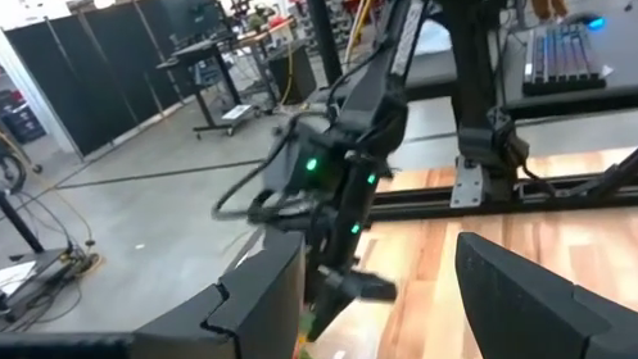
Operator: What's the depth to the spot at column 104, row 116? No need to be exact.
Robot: 5.1 metres
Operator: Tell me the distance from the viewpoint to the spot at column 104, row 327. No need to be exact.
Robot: 2.2 metres
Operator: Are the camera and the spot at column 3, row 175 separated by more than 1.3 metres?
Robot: yes
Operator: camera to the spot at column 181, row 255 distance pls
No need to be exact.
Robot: 2.6 metres
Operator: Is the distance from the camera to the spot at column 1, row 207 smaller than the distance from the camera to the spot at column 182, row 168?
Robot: yes
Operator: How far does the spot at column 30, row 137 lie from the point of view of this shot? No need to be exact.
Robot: 5.3 metres
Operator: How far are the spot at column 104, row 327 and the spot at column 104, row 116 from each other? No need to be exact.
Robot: 3.6 metres
